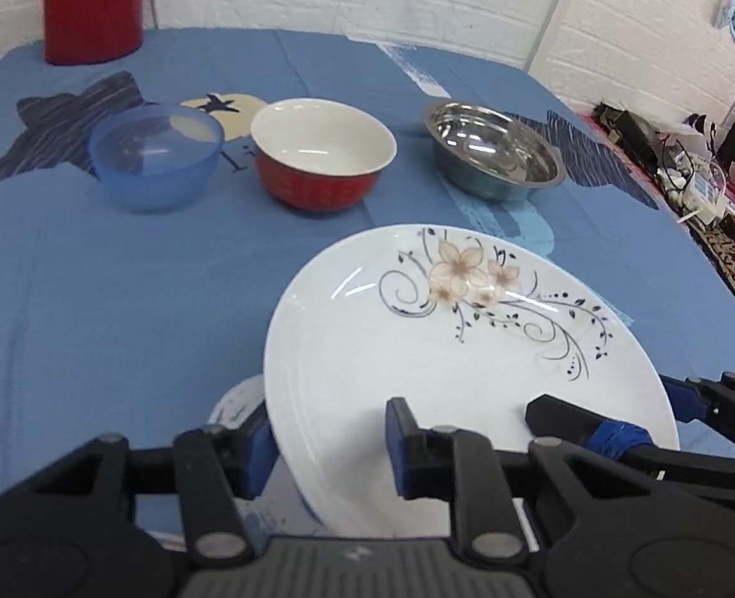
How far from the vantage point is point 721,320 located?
0.423 metres

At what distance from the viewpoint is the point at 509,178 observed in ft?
1.257

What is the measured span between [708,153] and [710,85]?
26.2cm

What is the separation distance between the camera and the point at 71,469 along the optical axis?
0.249ft

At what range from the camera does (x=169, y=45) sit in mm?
525

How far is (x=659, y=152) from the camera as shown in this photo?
2.751ft

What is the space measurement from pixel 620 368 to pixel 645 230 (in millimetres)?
382

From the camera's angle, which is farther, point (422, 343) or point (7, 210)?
point (7, 210)

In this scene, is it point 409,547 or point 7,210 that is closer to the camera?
point 409,547

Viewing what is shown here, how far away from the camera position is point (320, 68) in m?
0.554

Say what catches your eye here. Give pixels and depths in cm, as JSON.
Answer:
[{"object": "blue-clothed bench", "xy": [30, 315], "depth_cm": 23.7}]

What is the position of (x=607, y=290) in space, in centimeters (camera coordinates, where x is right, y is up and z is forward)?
(21.9, 0.7, 39.4)

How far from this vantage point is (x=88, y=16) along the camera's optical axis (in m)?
0.418

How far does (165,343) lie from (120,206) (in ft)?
0.424

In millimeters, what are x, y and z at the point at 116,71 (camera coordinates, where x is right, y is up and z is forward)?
(-294, 265, 452)

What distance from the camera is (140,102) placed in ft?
1.360

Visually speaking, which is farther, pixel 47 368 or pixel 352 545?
pixel 47 368

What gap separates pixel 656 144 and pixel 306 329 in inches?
39.43
